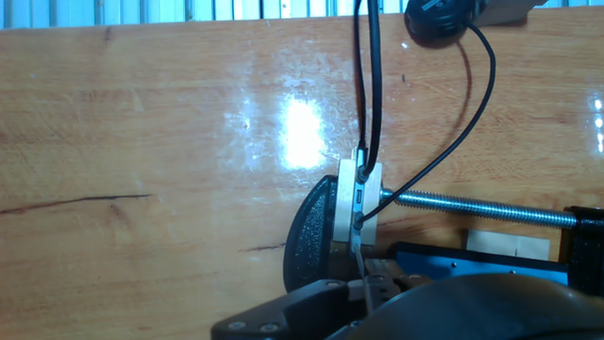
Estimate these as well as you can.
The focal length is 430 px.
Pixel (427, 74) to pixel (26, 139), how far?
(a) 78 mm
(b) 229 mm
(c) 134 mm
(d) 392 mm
(d)
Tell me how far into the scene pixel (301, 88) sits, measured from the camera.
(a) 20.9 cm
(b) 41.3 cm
(b)
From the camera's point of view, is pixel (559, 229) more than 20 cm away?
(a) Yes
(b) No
(a)
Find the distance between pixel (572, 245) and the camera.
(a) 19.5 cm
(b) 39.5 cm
(b)
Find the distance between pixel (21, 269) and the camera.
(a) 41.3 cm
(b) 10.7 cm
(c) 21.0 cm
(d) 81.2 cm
(a)
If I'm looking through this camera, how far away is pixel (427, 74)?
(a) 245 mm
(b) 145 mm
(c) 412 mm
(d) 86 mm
(c)
